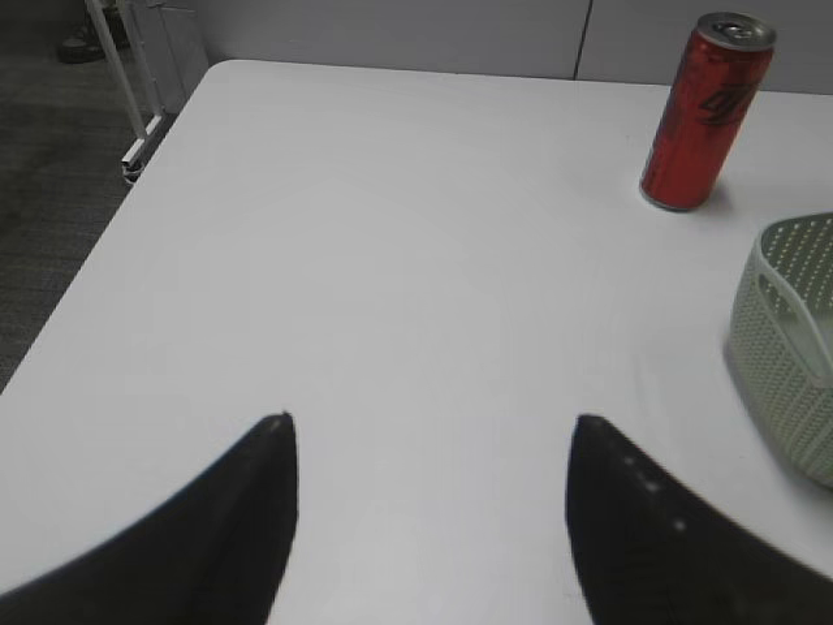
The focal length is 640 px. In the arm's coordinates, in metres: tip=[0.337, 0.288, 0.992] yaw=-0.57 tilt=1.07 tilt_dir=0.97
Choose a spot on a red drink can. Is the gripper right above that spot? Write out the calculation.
Red drink can: at (726, 55)
Where the gripper would land: below the image
Gap right in the image ≈ 0.205 m
Gap up in the image ≈ 0.352 m
Image right, in the arm's axes = (cos(yaw), sin(yaw)) = (cos(-0.57), sin(-0.57)) = (0.842, -0.540)
Image up, in the arm's axes = (-sin(yaw), cos(yaw)) = (0.540, 0.842)
Move = gap right × image right + gap up × image up = 0.205 × (0.842, -0.540) + 0.352 × (0.540, 0.842) = (0.363, 0.186) m
Goal = tip + move = (0.337, 0.288) + (0.363, 0.186) = (0.700, 0.474) m
Length of the move = √(0.363² + 0.186²) = 0.408 m
Lined up (within 0.02 m)? 0.408 ≥ 0.02, so no
